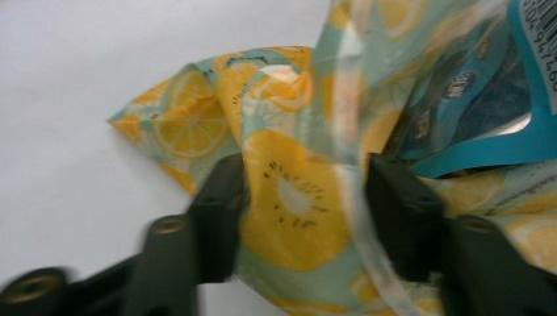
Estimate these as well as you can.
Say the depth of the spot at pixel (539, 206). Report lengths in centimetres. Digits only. 10.4
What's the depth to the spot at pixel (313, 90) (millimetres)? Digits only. 92
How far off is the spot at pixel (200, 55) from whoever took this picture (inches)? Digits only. 9.2
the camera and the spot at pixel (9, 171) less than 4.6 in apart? No.
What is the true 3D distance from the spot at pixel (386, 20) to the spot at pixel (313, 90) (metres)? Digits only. 0.040
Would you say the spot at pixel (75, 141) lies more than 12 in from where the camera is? No.
